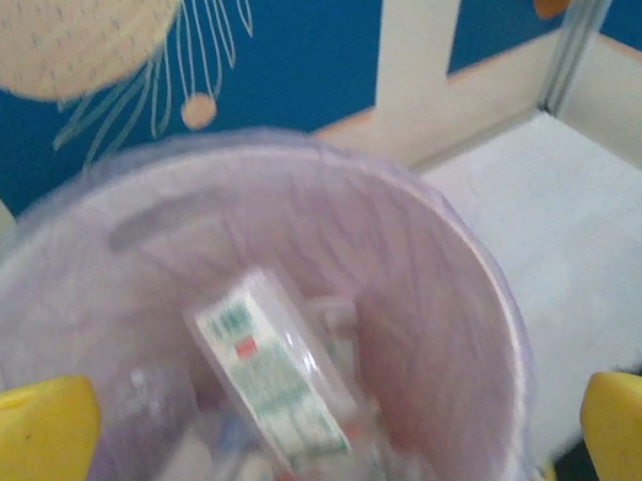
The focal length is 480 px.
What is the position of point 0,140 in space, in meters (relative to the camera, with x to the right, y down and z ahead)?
(-0.257, -0.080, 0.386)

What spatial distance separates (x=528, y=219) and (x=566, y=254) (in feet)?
0.23

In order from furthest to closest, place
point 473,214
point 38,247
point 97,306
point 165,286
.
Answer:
1. point 473,214
2. point 165,286
3. point 97,306
4. point 38,247

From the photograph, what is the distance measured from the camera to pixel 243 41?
45.1cm

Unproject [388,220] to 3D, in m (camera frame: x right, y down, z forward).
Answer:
(0.043, -0.013, 0.303)

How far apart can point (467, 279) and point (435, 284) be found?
1.47 inches

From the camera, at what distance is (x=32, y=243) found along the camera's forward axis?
265 mm

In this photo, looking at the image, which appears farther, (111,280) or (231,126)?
(231,126)

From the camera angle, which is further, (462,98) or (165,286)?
(462,98)

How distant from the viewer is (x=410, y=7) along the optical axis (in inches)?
21.22

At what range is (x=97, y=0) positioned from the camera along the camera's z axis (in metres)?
0.36

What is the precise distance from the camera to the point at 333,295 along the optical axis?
0.39m

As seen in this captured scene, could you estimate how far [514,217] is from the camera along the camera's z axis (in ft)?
2.17

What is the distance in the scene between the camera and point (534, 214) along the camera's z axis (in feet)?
2.18

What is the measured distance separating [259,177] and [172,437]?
0.20 metres

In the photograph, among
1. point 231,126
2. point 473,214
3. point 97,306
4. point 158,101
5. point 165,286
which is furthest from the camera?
point 473,214

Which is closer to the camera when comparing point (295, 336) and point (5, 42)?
point (295, 336)

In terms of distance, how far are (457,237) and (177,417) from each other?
0.796ft

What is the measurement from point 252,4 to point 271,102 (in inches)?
4.29

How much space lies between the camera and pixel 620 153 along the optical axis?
795 millimetres

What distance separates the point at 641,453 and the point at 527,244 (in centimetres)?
59.6

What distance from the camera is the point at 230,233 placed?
0.36 meters

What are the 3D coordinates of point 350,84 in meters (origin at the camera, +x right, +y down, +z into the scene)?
(0.035, -0.186, 0.564)
